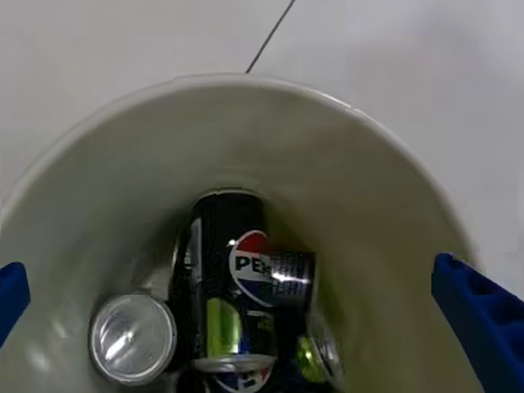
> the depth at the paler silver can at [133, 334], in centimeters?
It's about 29.8 centimeters away.
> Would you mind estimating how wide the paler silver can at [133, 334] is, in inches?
It measures about 1.9 inches.
